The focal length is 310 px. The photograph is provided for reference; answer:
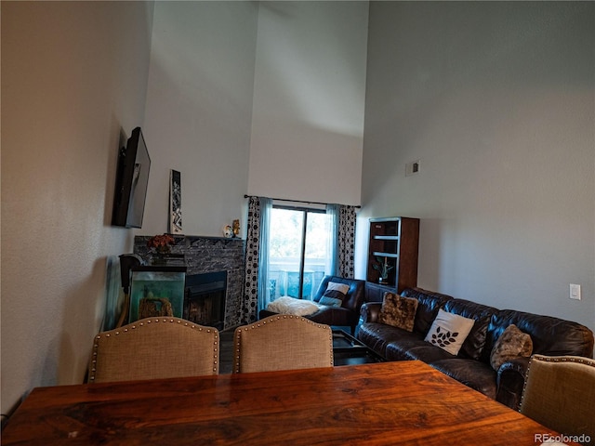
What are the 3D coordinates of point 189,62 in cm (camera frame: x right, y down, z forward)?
(-151, -224, 438)

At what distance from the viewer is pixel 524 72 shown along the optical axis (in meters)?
3.26

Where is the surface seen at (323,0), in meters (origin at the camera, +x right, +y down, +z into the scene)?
(0.49, -4.08, 5.75)

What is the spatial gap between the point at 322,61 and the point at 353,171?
2114mm

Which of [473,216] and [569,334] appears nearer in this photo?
[569,334]

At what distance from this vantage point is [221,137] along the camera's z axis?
16.0 feet

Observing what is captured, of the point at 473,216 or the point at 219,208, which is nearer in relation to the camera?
the point at 473,216

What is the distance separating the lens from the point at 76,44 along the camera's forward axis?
1269 millimetres

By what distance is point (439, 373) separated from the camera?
1.49 meters

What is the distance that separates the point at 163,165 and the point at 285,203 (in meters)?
2.15

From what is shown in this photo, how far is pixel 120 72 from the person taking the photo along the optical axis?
217 cm

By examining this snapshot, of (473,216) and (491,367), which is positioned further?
(473,216)

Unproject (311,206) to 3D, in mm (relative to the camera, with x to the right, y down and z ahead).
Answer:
(265, -299, 5766)

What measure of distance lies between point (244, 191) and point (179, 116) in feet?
4.96

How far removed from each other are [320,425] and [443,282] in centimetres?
355

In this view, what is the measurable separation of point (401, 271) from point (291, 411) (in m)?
3.65

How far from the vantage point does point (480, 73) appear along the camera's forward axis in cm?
375

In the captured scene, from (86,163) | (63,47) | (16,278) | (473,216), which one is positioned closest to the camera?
(16,278)

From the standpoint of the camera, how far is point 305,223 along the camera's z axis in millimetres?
5766

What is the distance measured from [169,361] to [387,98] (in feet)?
17.7

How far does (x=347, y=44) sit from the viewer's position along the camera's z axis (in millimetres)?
5984

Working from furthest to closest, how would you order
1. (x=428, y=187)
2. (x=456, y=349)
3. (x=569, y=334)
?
1. (x=428, y=187)
2. (x=456, y=349)
3. (x=569, y=334)

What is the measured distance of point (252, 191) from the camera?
17.5 feet
